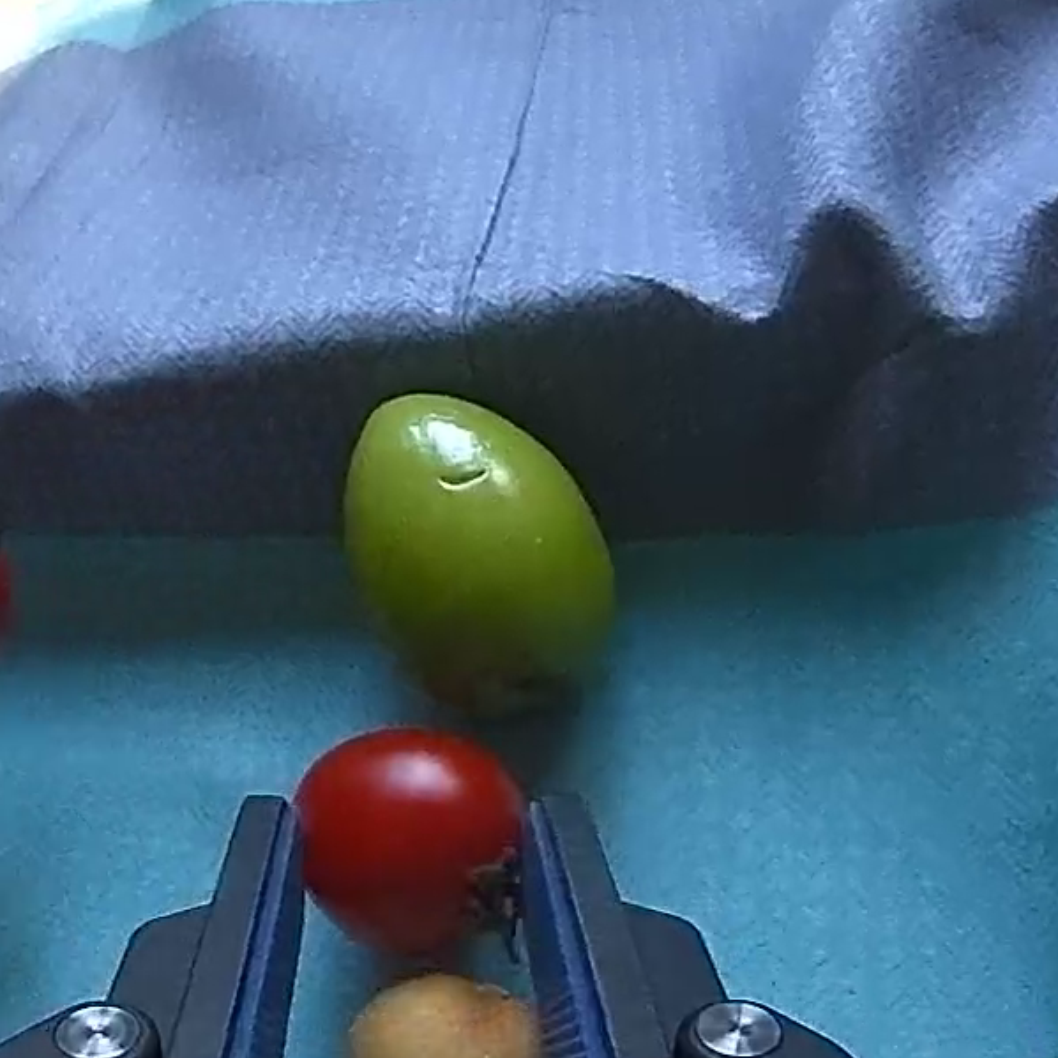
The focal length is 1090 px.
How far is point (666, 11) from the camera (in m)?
0.208
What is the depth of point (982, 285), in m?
0.124
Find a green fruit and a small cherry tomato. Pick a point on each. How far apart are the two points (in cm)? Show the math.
Green fruit: at (481, 559), depth ~ 13.4 cm
Small cherry tomato: at (401, 815), depth ~ 11.9 cm
Offset across the image ~ 3.0 cm
Depth offset = 13.4 - 11.9 = 1.5 cm
Straight-line distance = sqrt(offset across the image**2 + depth offset**2) = sqrt(3.0**2 + 1.5**2) = 3.4 cm
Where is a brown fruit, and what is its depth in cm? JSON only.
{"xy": [440, 1053], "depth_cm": 10.7}
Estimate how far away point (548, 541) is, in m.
0.134
